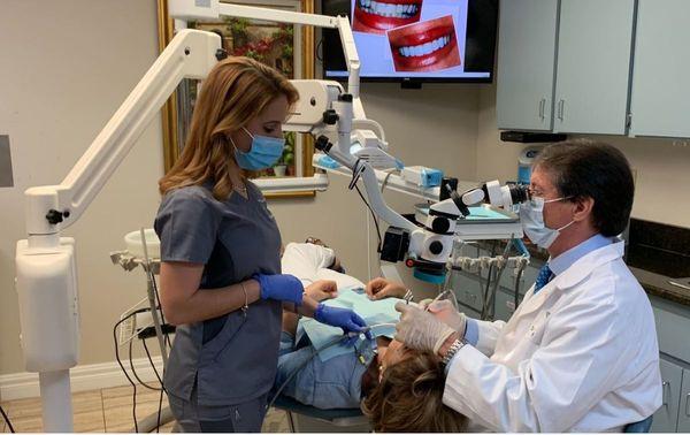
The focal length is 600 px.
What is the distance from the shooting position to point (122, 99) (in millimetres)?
2922

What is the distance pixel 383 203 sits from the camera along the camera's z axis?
1519 millimetres

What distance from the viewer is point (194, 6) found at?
1.65 m

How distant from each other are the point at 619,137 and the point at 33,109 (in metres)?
2.77

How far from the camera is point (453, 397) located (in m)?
1.18

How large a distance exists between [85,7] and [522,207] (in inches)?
93.2

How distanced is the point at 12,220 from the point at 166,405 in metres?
1.14

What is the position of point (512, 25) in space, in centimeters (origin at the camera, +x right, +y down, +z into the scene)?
(85, -97, 303)

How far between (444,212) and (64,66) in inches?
88.2

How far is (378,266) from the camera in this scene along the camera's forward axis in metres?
3.40

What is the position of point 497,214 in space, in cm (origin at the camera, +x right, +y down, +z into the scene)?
(42, -1, 166)

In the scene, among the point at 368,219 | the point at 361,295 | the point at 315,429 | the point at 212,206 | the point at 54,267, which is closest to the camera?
the point at 54,267

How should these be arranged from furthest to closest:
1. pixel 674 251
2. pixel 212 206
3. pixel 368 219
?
pixel 368 219 → pixel 674 251 → pixel 212 206

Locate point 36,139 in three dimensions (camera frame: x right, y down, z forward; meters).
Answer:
(-1.45, -0.36, 2.82)

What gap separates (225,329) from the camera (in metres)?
1.35

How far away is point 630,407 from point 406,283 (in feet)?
8.38

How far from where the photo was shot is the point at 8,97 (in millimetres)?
2754

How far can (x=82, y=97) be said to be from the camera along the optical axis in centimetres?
285

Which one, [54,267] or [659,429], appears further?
[659,429]

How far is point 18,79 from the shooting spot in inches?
108

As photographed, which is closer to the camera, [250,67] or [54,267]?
[54,267]

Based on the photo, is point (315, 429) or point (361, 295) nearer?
point (315, 429)

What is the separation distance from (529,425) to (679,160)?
194cm
